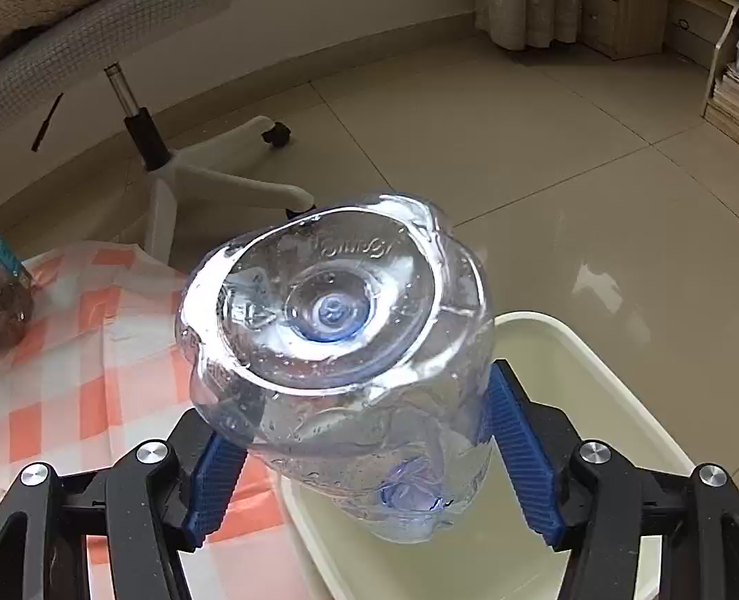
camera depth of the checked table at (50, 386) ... 12.9 in
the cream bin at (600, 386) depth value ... 10.4 in
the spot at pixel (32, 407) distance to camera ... 12.5 in
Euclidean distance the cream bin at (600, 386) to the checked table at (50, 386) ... 18.7 in
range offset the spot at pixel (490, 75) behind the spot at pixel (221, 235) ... 9.4 in
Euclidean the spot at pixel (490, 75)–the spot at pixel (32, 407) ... 48.1 in
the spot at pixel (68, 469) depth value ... 10.9 in
